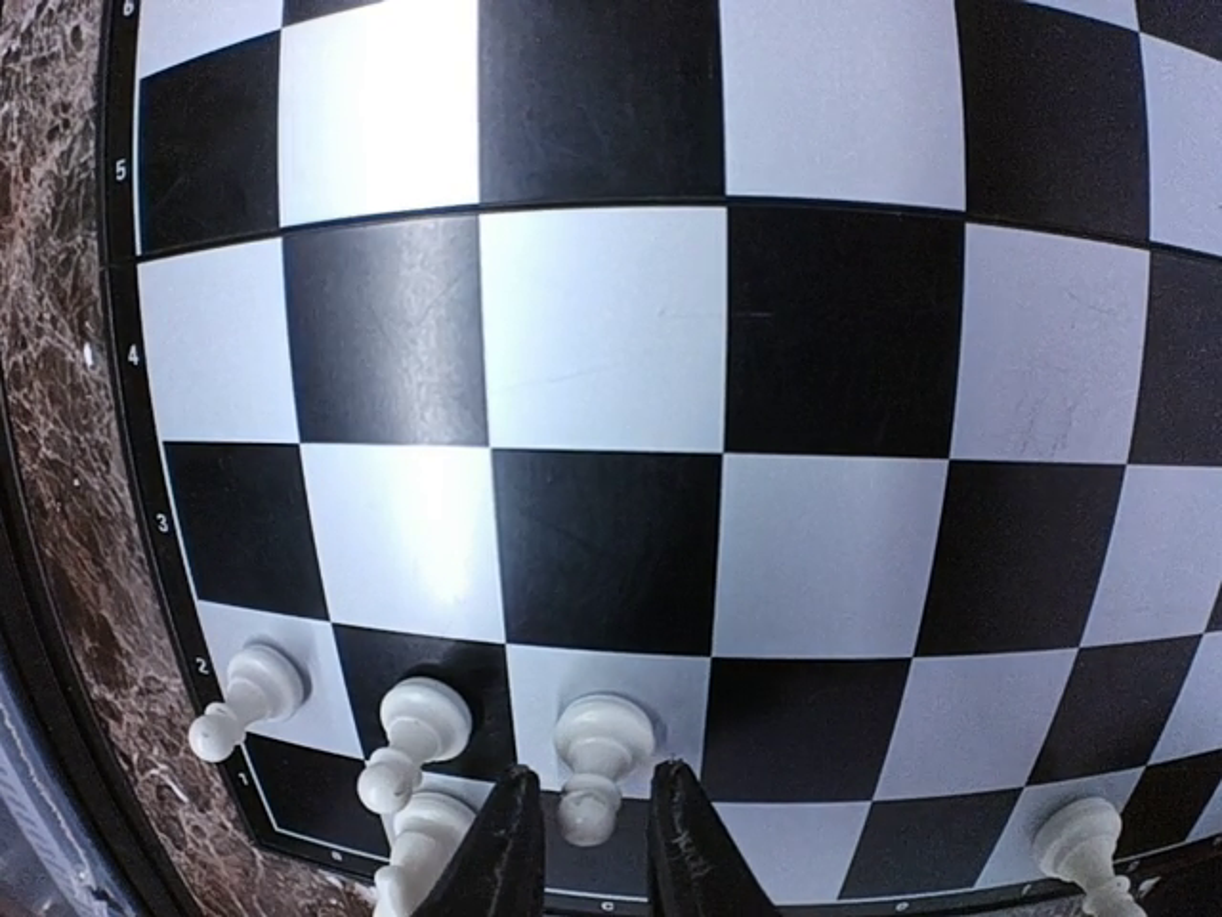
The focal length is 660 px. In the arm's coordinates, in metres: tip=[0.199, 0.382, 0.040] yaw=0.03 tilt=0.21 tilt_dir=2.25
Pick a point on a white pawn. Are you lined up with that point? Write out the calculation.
White pawn: at (606, 736)
Spot straight below the gripper: (595, 792)
Error right in the image ≈ 0.001 m
Error up in the image ≈ 0.009 m
Image right, in the arm's axes = (cos(yaw), sin(yaw)) = (cos(0.03), sin(0.03)) = (1.000, 0.030)
Image up, in the arm's axes = (-sin(yaw), cos(yaw)) = (-0.030, 1.000)
Move = error right × image right + error up × image up = 0.001 × (1.000, 0.030) + 0.009 × (-0.030, 1.000) = (0.001, 0.009) m
Goal = tip + move = (0.199, 0.382) + (0.001, 0.009) = (0.200, 0.391) m
Length of the move = √(0.001² + 0.009²) = 0.009 m
Lined up (within 0.02 m)? 0.009 < 0.02, so yes
